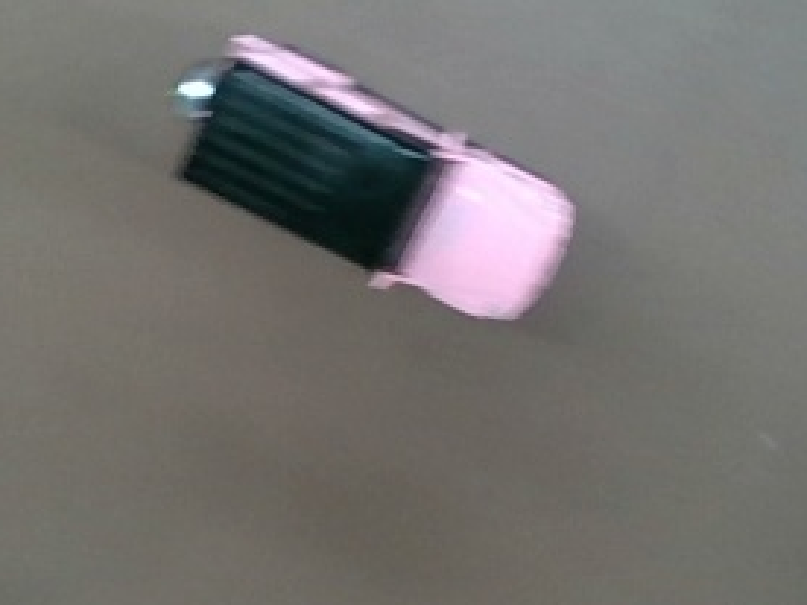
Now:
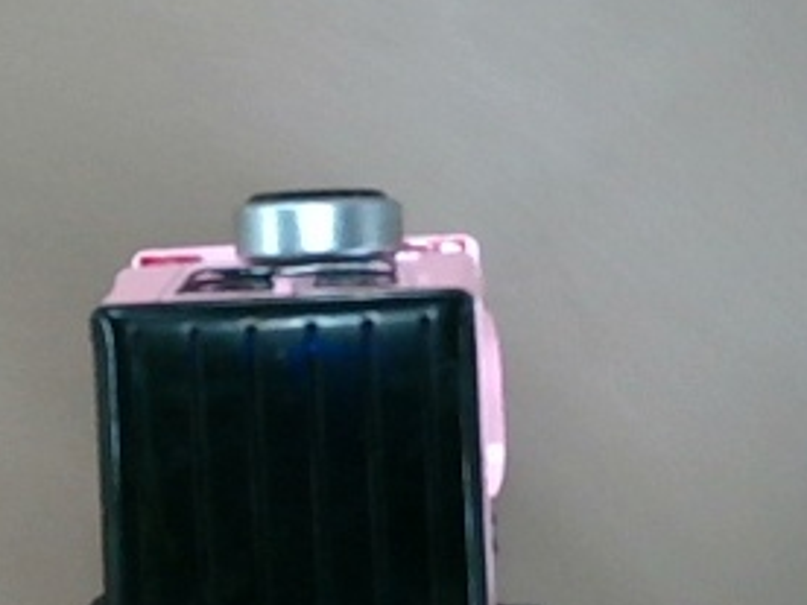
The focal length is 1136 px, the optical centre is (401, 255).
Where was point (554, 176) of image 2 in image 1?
[697, 36]
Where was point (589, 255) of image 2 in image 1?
[747, 88]
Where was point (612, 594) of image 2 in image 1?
out of view
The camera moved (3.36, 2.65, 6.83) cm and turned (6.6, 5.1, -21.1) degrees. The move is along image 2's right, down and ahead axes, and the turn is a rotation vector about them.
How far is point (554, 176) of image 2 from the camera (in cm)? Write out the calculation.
In image 1: (697, 36)
Lens distortion: small
Corrected for the turn = (697, 36) rotated by (-6.6, -5.1, 21.1) degrees = (624, 268)
Parallax in y = 268 - 176 = 92 px
Pixels from centre = 268 - 255 = 13 px
Depth = (focal length * move down - pixels from centre * move ahead) / parallax = (1136 * 2.65 - 13 * 6.83) / 92 = (3010.4 - 88.79) / 92 = 2921.61 / 92 = 31.8 cm
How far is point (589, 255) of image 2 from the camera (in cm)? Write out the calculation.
In image 1: (747, 88)
Lens distortion: small
Corrected for the turn = (747, 88) rotated by (-6.6, -5.1, 21.1) degrees = (652, 333)
Parallax in y = 333 - 255 = 78 px
Pixels from centre = 333 - 255 = 78 px
Depth = (focal length * move down - pixels from centre * move ahead) / parallax = (1136 * 2.65 - 78 * 6.83) / 78 = (3010.4 - 532.74) / 78 = 2477.66 / 78 = 31.8 cm
